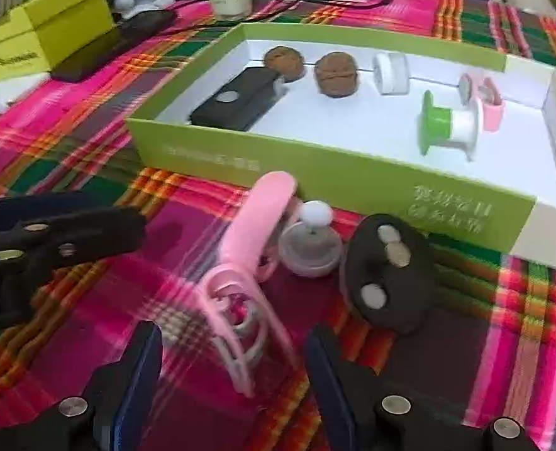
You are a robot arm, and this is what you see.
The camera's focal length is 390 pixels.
The white knob at (312,240) sits deeper in the scene than the black oval disc at (387,278), by 1 in.
Comparing the spot at pixel (350,88) with the pink curler at (246,278), the object at greater depth is the spot at pixel (350,88).
How much farther the spot at pixel (90,157) is than the spot at pixel (495,328) from the camera: 4 in.
Comparing the spot at pixel (229,170) with the spot at pixel (532,263), the object at greater depth is the spot at pixel (229,170).
